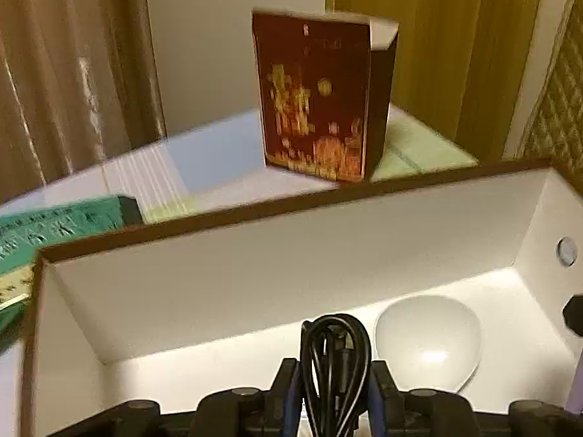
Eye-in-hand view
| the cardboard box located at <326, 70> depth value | 15 inches |
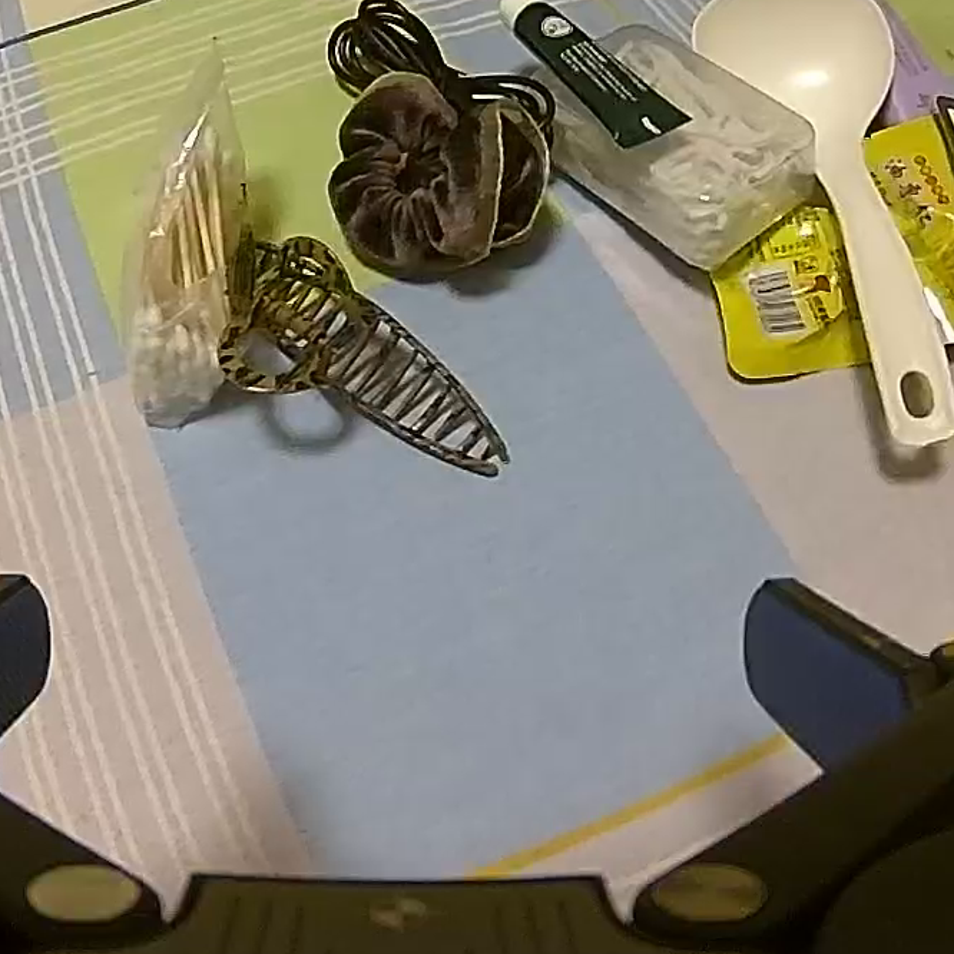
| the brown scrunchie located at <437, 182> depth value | 12 inches |
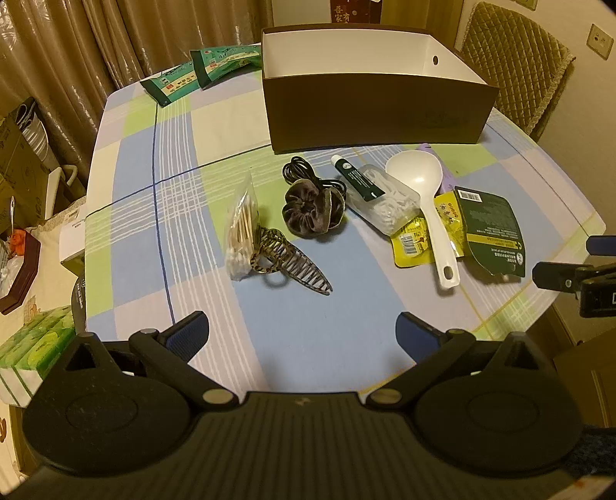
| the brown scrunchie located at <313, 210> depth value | 11 inches |
